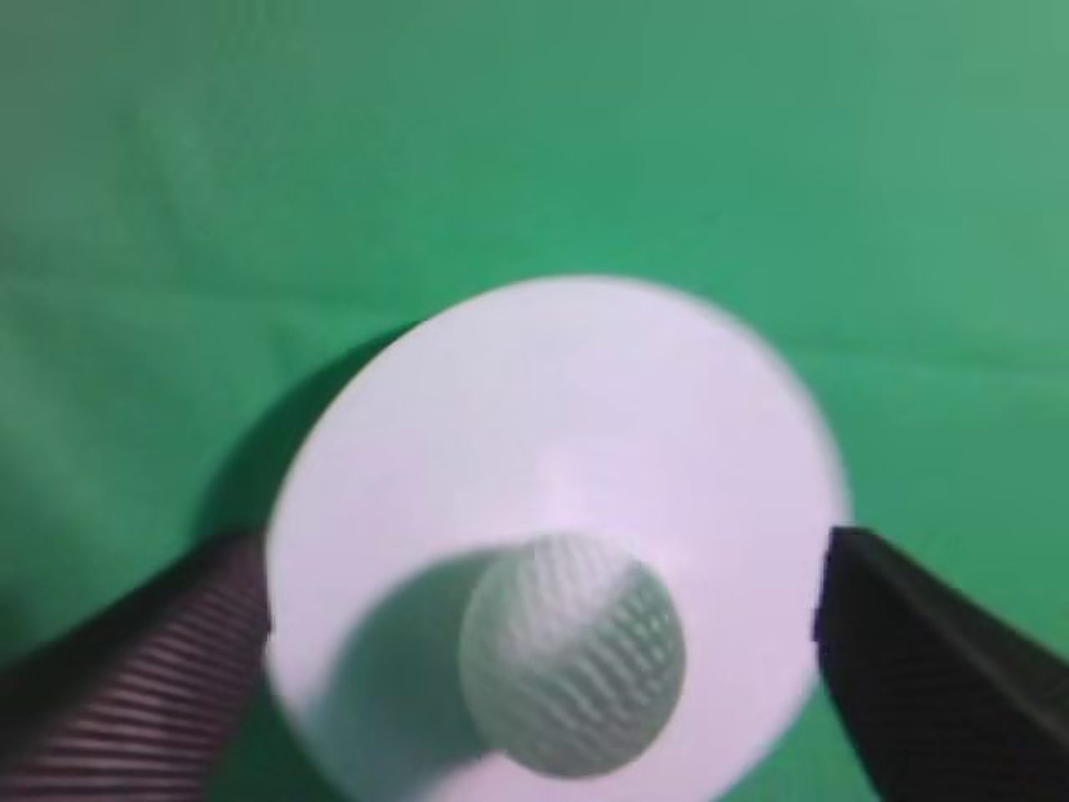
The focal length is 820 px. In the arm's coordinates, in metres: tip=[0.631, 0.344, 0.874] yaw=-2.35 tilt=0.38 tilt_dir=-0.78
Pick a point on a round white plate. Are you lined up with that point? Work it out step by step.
Round white plate: at (570, 401)
Where the gripper would land: (546, 523)
Offset right in the image: about 0.005 m
Offset up in the image: about 0.026 m
Image right, in the arm's axes = (cos(yaw), sin(yaw)) = (cos(-2.35), sin(-2.35)) = (-0.703, -0.711)
Image up, in the arm's axes = (-sin(yaw), cos(yaw)) = (0.711, -0.703)
Move = offset right * image right + offset up * image up = 0.005 * (-0.703, -0.711) + 0.026 * (0.711, -0.703) = (0.015, -0.022) m
Target = tip + move = (0.631, 0.344) + (0.015, -0.022) = (0.646, 0.322) m
Length of the move = sqrt(0.015^2 + (-0.022)^2) = 0.027 m
Lined up (within 0.02 m)? 0.027 >= 0.02, so no
